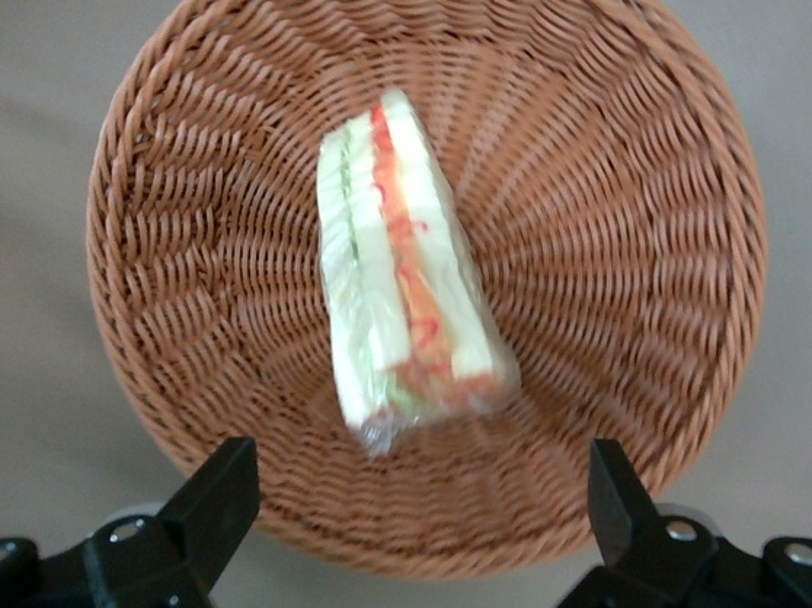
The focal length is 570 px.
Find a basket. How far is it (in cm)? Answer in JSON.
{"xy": [639, 201], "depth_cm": 26.9}
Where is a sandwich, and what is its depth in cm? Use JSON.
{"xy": [409, 297], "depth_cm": 18.1}
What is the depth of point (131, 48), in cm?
27.9
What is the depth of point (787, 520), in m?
0.316
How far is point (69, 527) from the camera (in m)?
0.341
